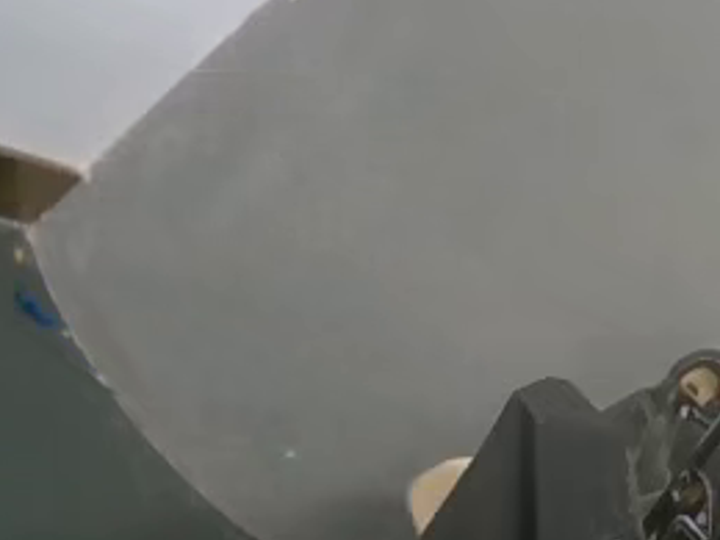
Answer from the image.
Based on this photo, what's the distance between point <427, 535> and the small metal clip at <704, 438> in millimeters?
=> 26 millimeters
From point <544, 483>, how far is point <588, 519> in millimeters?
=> 4 millimeters
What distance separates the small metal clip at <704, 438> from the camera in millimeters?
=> 84 millimeters
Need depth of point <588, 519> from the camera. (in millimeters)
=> 67 millimeters
